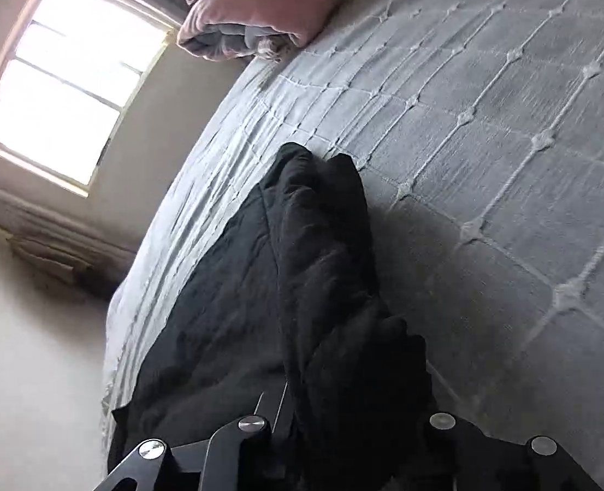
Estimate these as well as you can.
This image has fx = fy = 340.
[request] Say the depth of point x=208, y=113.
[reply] approximately 87.2 inches
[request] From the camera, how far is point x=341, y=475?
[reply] approximately 3.1 inches
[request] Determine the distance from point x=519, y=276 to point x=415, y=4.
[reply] approximately 15.6 inches
